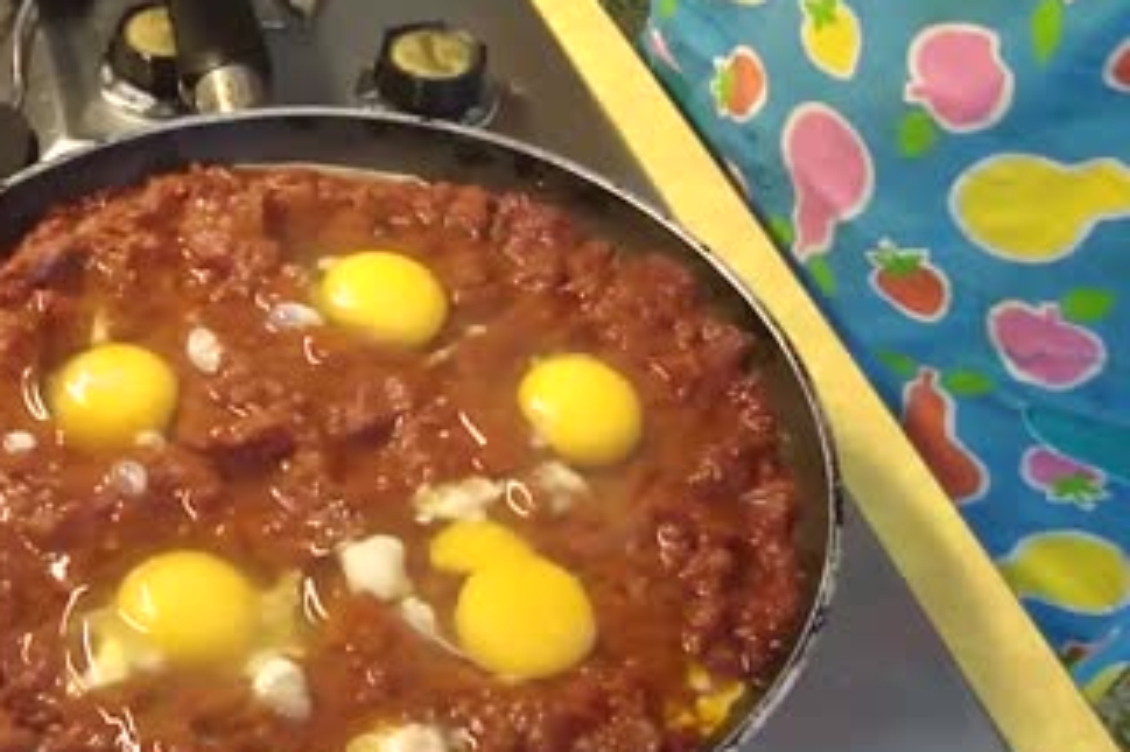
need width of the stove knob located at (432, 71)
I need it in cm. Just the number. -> 4.1
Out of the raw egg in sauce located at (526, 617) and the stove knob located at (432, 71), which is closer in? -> raw egg in sauce
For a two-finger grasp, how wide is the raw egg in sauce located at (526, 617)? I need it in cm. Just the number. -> 3.7
